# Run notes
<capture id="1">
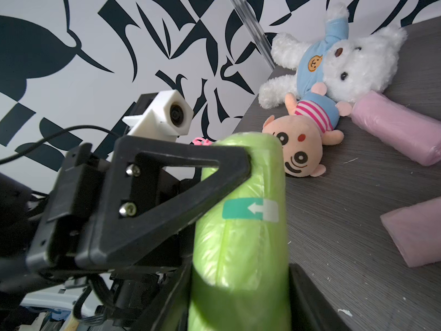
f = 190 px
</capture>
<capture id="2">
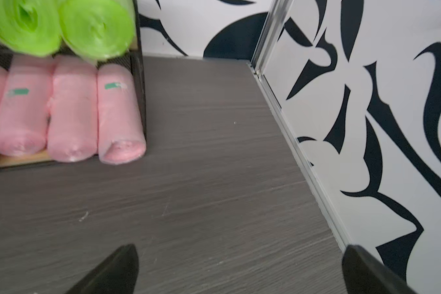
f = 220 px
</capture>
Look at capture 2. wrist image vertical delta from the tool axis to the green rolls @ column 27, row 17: 85 mm up.
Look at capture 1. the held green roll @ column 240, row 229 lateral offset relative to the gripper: 2 mm to the left.
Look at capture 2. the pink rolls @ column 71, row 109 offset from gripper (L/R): 215 mm to the left.
